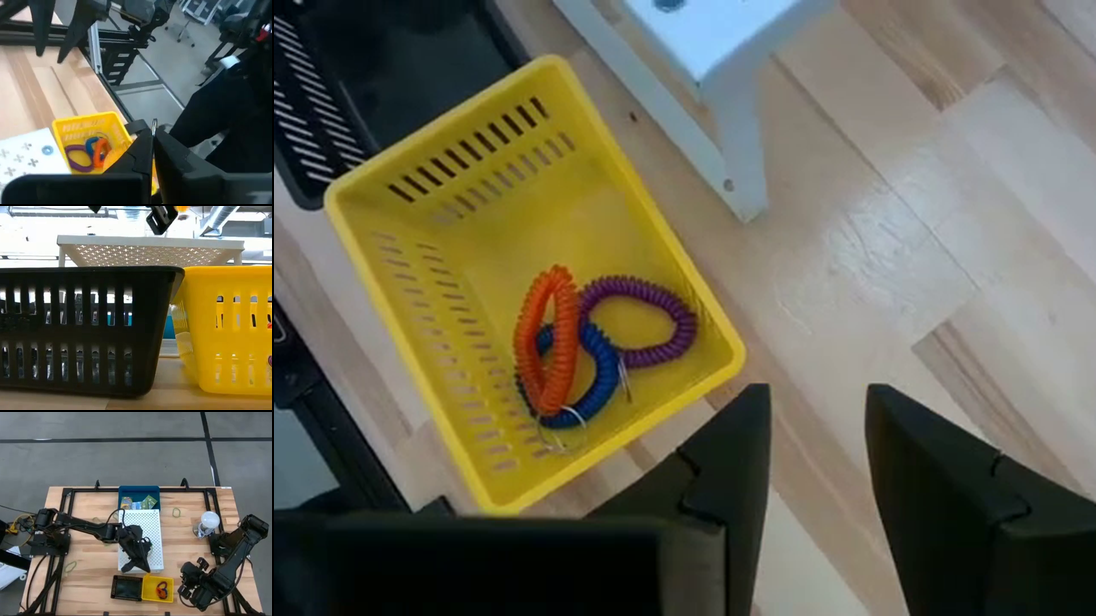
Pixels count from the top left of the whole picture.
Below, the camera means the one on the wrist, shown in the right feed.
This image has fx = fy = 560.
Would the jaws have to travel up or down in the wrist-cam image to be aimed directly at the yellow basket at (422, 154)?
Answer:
Up, in the camera frame.
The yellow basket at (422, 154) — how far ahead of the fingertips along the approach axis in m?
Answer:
Approx. 0.145 meters.
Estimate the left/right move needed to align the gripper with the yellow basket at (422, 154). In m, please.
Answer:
It's 0.155 meters to the left.
